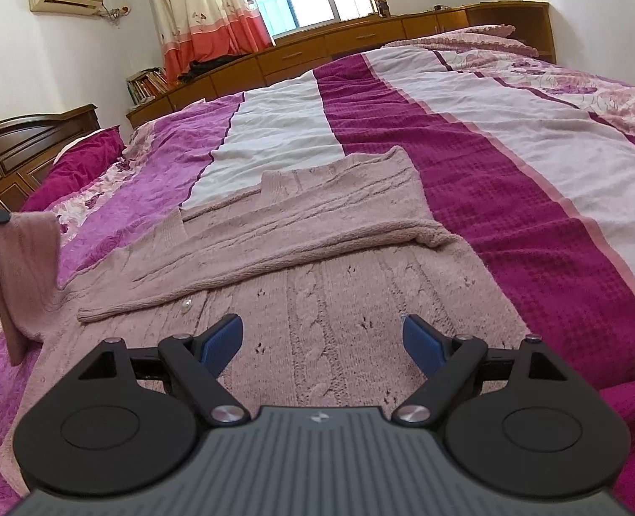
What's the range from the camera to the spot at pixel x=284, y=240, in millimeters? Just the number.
289
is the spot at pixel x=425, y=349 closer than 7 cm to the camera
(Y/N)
N
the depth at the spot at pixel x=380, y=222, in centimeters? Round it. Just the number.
24
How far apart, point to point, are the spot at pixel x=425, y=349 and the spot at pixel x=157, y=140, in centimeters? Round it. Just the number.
125
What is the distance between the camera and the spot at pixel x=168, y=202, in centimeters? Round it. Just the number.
56
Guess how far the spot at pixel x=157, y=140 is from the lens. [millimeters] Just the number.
1047
